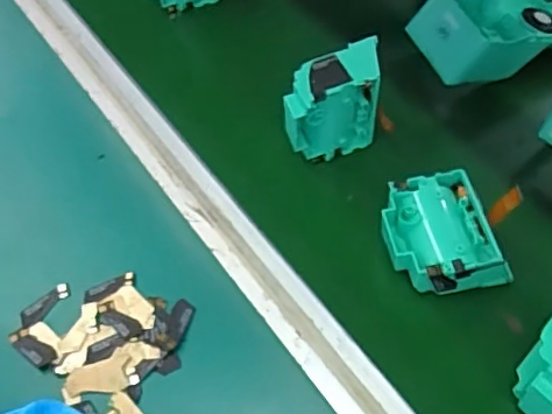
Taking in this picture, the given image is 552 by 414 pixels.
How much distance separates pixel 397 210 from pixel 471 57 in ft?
0.500

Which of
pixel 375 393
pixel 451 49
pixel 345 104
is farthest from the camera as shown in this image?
pixel 451 49

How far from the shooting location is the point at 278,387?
0.396 metres

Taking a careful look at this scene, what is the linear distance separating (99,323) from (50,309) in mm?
37

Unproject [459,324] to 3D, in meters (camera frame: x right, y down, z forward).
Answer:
(0.120, 0.077, 0.416)

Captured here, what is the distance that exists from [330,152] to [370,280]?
0.105 meters

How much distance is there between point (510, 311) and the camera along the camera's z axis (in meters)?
0.416

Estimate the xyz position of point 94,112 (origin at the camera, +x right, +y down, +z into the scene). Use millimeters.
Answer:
(-145, -75, 530)

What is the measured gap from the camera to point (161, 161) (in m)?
0.498

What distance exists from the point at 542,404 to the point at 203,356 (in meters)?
0.204

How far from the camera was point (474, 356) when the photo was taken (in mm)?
409

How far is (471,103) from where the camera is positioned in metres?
0.530

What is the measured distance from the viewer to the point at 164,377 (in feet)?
1.330

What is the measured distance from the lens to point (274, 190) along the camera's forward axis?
1.668 feet

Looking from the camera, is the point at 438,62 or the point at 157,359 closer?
the point at 157,359

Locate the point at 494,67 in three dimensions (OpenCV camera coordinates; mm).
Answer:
(171, -109, 501)

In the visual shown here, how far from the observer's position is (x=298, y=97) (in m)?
0.441

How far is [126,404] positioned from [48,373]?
5.7 cm

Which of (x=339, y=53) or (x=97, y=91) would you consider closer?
(x=339, y=53)

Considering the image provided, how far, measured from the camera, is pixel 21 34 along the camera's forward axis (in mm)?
584

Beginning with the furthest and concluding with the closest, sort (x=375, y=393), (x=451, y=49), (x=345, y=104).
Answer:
(x=451, y=49)
(x=345, y=104)
(x=375, y=393)

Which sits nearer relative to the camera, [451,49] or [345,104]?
[345,104]

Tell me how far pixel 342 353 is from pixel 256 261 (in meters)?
0.088
